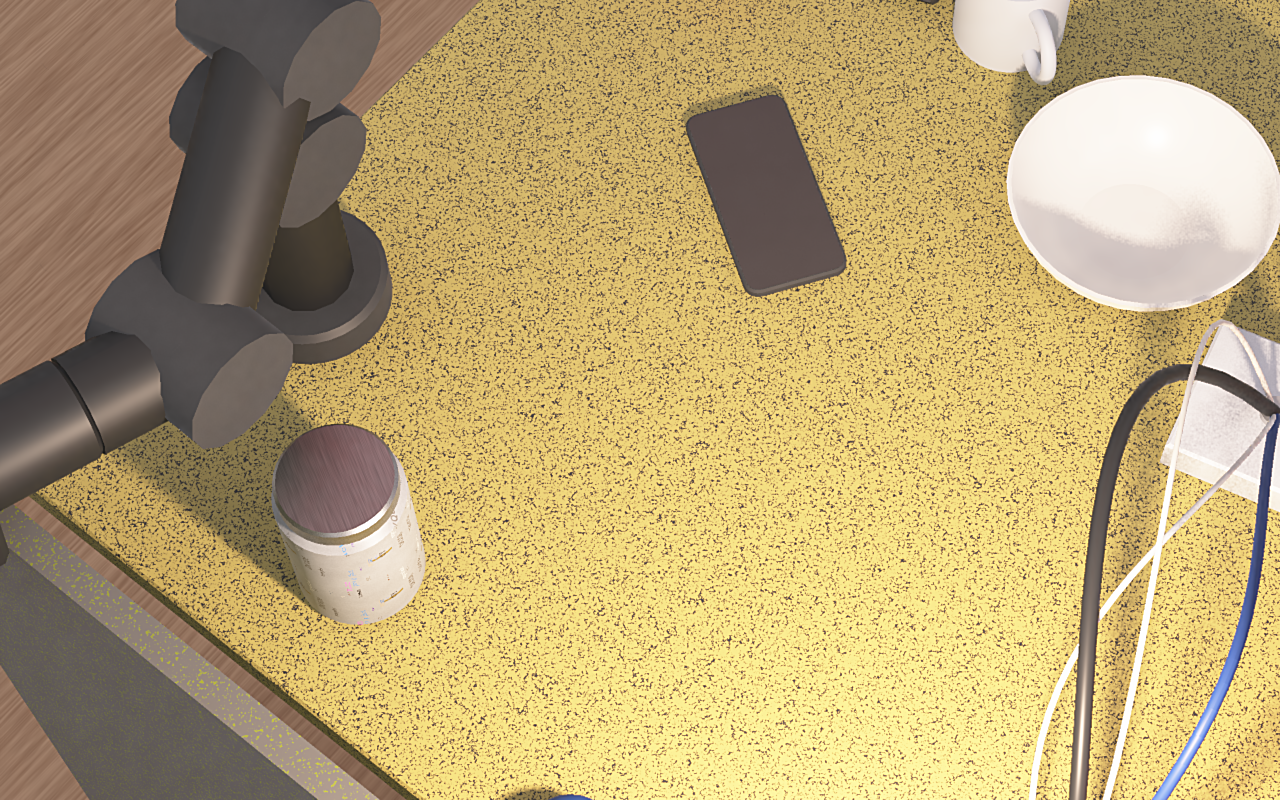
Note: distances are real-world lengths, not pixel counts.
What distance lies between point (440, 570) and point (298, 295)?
197 mm

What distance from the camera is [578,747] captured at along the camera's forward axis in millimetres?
1568

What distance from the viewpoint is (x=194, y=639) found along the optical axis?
2540 millimetres

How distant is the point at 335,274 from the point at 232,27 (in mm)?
243

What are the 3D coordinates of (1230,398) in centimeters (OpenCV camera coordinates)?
(36.8, -0.1, 163.3)

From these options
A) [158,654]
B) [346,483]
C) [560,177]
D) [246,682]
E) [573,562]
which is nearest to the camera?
[158,654]

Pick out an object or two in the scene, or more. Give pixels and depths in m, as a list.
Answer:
- phone [765, 196]: 1.733 m
- bowl [1144, 192]: 1.731 m

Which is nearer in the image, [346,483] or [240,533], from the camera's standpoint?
[346,483]

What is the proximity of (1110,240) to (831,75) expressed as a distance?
224mm

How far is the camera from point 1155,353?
1.679 metres

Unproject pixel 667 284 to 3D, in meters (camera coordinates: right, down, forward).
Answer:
(0.018, -0.076, 1.714)

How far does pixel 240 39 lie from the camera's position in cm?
144.8

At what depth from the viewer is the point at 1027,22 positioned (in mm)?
1732

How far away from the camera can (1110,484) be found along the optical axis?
4.766ft

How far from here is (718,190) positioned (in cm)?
173.6

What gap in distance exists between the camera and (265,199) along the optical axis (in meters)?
1.455

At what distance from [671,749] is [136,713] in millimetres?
321

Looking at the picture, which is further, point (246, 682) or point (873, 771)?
point (246, 682)
